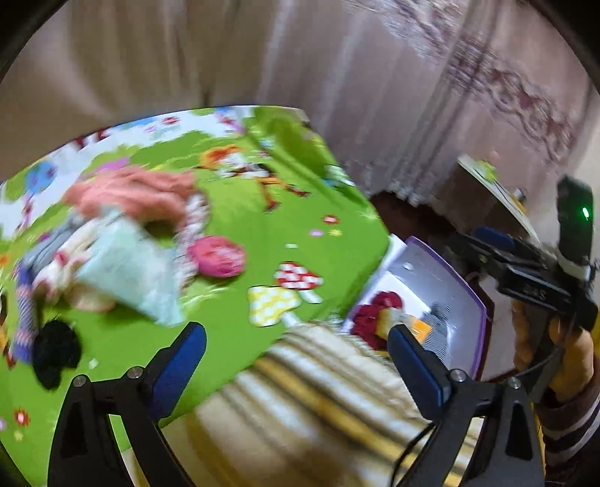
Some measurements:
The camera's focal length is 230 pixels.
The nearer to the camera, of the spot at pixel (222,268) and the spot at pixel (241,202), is the spot at pixel (222,268).
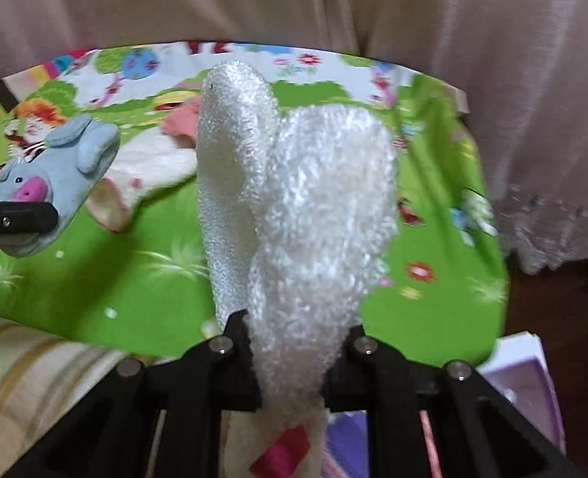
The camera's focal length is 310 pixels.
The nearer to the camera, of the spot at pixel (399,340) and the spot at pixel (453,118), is the spot at pixel (399,340).
